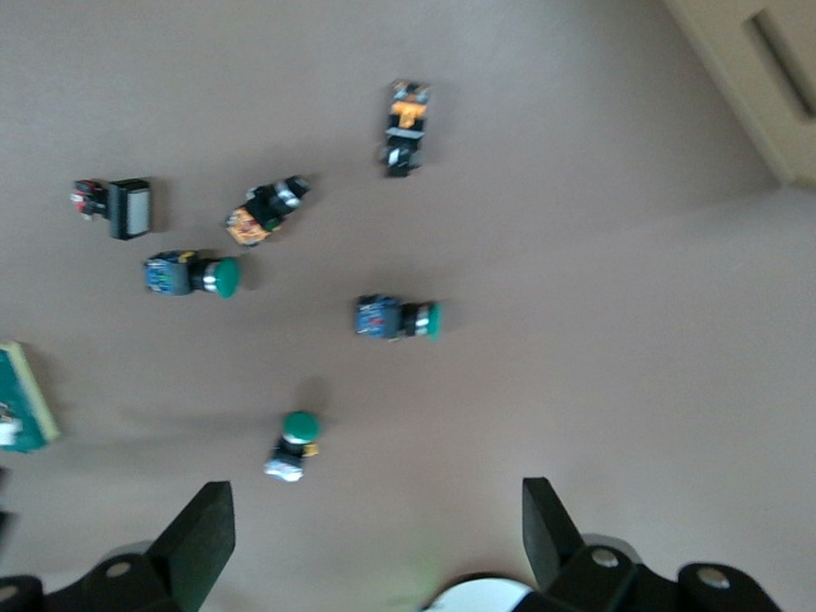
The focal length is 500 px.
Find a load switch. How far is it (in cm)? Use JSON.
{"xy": [21, 399], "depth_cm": 51.4}
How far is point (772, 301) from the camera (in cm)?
48.5
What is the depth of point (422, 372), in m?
0.523
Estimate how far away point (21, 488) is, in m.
0.597
